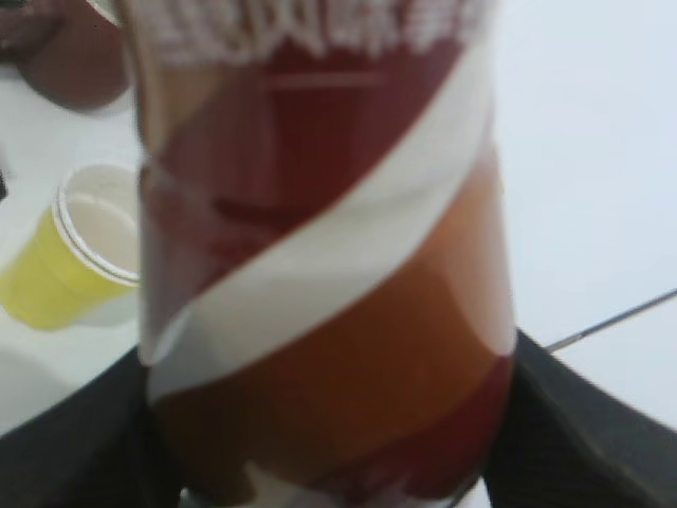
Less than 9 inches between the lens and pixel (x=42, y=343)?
No.

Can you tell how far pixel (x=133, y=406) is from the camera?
3.2 inches from the camera.

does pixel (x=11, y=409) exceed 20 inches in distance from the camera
No.

